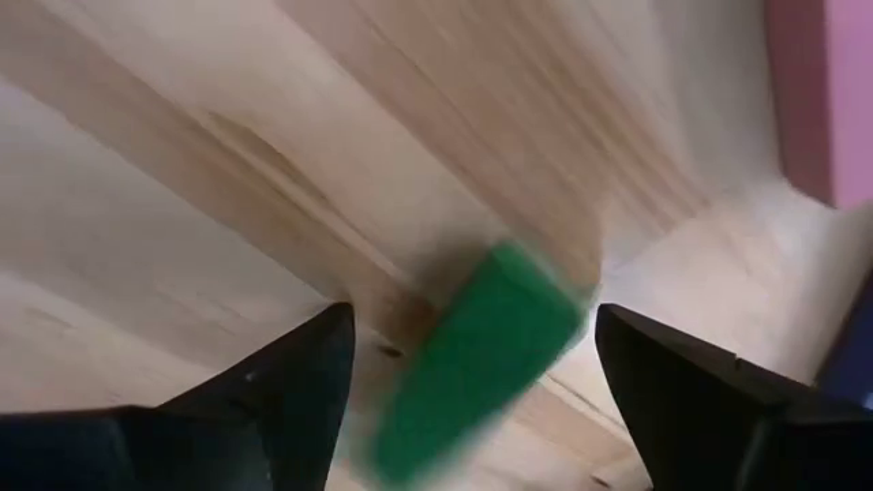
**Question:** If this photo were rotated a full 360 degrees, would the green block at (469, 362) end up to the left or right of the pink block at (825, 94)?
A) right B) left
**Answer:** B

**Question:** For the pink block at (825, 94) and the green block at (469, 362) to be equally far from the camera by moving only the pink block at (825, 94), should the pink block at (825, 94) go away from the camera or toward the camera?
A) toward the camera B) away from the camera
**Answer:** B

**Question:** The pink block at (825, 94) would end up on which side, right or left, if the picture were turned through 360°?
A) left B) right
**Answer:** B

